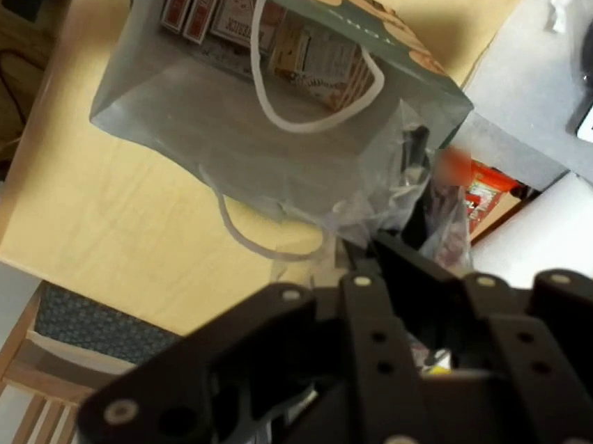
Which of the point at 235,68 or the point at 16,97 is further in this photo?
the point at 16,97

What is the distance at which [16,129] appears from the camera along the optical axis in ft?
4.67

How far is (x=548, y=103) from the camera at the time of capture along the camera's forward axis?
0.56m

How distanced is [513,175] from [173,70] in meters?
0.40

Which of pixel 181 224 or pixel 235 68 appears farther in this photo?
pixel 181 224

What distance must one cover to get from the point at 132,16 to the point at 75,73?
0.29 meters

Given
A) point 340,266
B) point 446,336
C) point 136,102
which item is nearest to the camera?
point 446,336

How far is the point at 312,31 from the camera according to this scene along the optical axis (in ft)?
1.59

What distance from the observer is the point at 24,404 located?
1.24 metres

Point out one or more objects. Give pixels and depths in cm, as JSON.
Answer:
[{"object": "bag", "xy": [222, 122], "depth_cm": 39.7}]

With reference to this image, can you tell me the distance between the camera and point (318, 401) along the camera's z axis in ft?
0.30

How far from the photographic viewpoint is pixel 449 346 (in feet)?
0.34

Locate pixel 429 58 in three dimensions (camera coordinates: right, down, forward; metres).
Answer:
(0.099, -0.123, 0.385)

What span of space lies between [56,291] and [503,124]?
996mm

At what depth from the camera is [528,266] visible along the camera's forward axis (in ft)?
1.95

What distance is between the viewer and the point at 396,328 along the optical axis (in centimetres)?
10.2

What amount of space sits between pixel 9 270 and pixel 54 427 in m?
0.51

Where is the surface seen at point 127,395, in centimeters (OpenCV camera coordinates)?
(-3.0, 3.0, 8.9)
